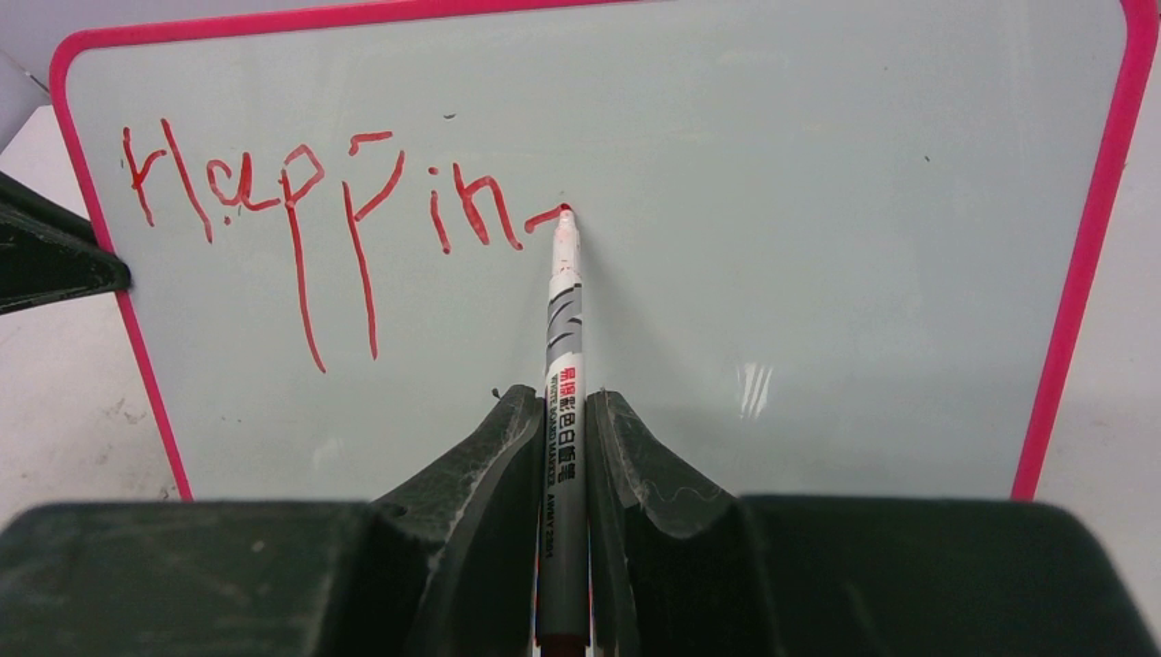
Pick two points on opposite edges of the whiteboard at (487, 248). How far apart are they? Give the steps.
True size ~ 33.8 cm
Opposite edges: (111, 249), (1099, 247)
Size in pixels = sqrt((1099 - 111)**2 + (249 - 247)**2) = 988 px
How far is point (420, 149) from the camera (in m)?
0.20
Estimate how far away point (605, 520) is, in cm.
8.0
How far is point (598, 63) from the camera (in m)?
0.18
